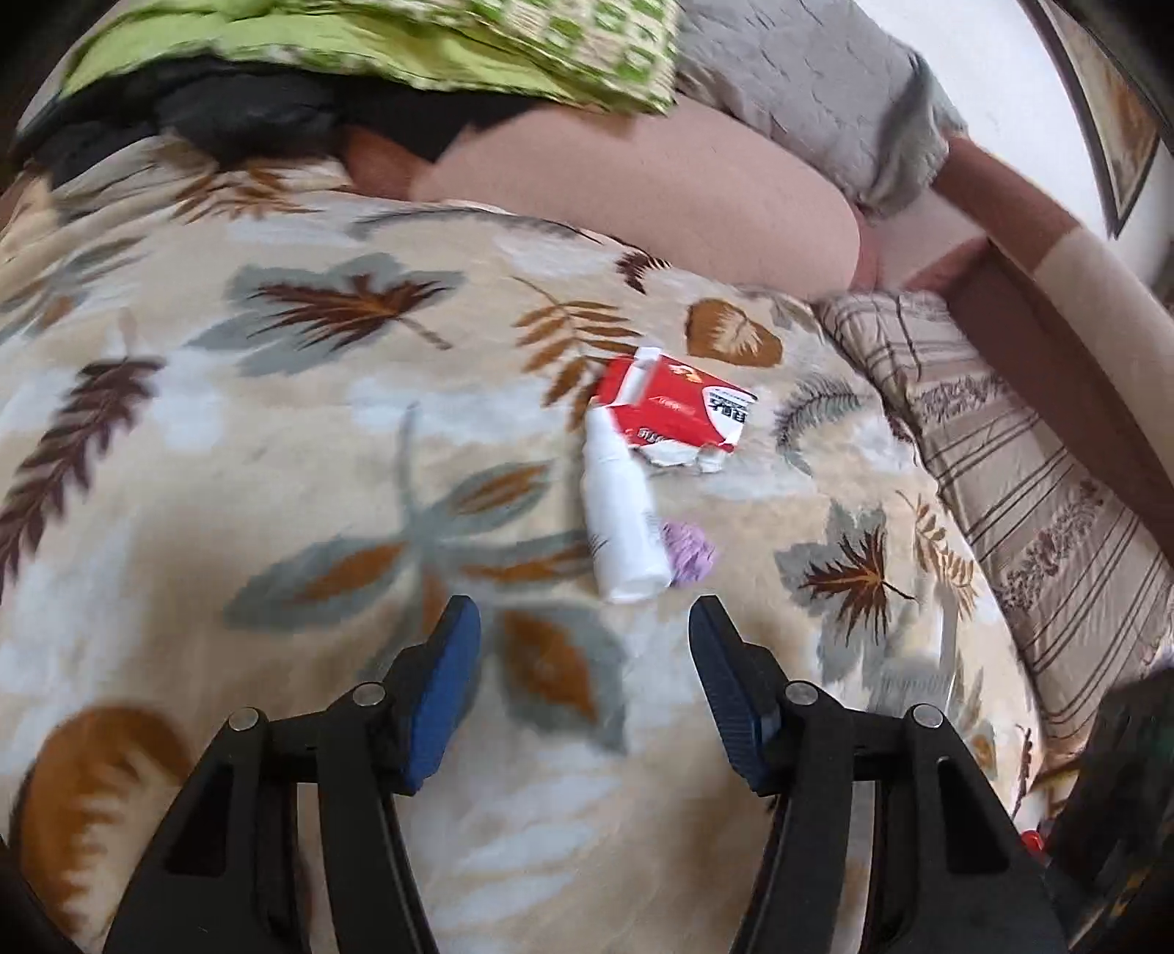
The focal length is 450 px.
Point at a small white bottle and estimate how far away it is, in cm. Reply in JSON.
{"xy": [633, 571], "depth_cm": 17.7}
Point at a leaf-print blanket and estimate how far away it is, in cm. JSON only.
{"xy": [291, 412], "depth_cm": 16.5}
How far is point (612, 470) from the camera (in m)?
0.20
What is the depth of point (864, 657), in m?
0.22
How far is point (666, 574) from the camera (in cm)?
17.8
